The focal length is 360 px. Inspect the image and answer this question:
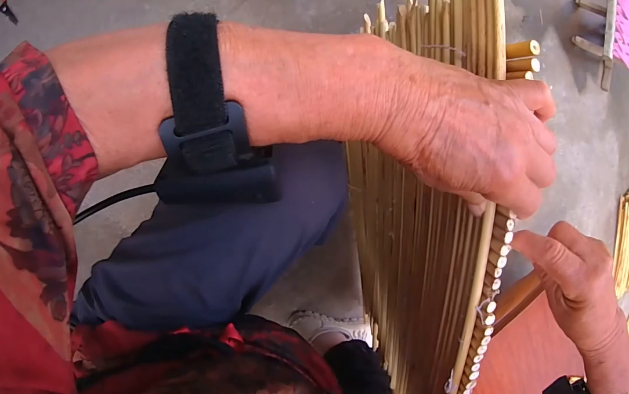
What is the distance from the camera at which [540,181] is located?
184 millimetres

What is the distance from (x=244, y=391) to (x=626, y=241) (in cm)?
142.3

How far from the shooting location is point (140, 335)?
0.277m

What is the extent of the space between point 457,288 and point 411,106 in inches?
6.50

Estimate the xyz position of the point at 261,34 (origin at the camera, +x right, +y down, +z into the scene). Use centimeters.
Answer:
(-2.4, -7.1, 14.4)

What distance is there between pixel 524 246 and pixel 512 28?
712 millimetres

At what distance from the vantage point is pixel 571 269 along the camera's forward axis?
0.196 metres

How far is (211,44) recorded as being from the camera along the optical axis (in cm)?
13.0

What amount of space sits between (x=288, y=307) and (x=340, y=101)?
661 mm

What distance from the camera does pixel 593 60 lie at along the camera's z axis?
2.502 feet

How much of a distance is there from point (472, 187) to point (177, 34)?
0.158 metres

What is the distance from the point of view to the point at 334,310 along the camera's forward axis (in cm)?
77.9

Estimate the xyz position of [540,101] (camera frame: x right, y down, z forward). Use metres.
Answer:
(0.136, -0.057, 0.179)

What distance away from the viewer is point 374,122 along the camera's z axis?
0.162 meters

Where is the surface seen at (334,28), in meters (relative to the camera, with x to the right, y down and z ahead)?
(0.036, -0.320, 0.626)

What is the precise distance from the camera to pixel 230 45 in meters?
0.134

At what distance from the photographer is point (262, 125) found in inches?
5.82
